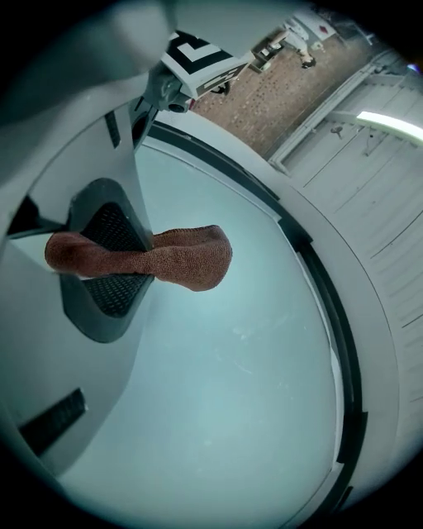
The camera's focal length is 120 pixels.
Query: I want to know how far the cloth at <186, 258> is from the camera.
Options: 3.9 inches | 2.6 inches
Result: 3.9 inches
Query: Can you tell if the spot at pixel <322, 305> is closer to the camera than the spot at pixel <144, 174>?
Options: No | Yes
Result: No
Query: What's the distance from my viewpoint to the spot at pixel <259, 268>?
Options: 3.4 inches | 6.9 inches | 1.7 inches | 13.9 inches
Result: 13.9 inches
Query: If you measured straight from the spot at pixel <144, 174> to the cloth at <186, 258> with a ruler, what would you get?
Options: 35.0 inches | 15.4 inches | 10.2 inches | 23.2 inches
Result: 15.4 inches
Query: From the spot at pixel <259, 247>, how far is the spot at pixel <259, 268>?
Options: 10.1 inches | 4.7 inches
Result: 4.7 inches
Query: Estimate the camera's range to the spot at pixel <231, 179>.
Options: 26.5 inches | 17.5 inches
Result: 26.5 inches
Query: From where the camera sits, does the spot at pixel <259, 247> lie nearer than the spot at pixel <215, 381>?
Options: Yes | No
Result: No
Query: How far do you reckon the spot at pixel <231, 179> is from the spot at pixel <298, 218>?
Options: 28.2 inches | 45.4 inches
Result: 45.4 inches
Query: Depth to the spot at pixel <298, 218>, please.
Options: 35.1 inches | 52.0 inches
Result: 52.0 inches
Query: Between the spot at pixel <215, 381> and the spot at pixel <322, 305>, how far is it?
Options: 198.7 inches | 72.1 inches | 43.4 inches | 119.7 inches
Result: 43.4 inches
